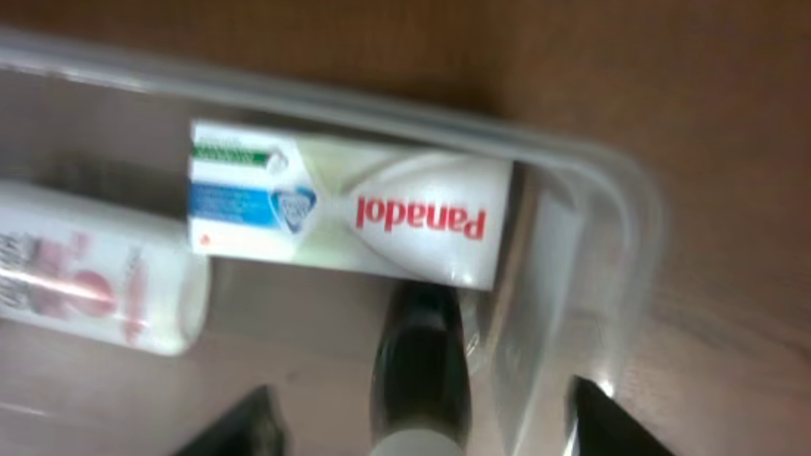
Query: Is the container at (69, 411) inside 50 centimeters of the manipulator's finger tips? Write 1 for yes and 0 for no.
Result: 1
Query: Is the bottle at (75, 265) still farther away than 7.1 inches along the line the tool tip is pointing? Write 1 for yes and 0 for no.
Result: 0
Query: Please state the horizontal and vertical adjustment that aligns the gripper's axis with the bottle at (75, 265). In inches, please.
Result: left 5.4 inches; down 0.9 inches
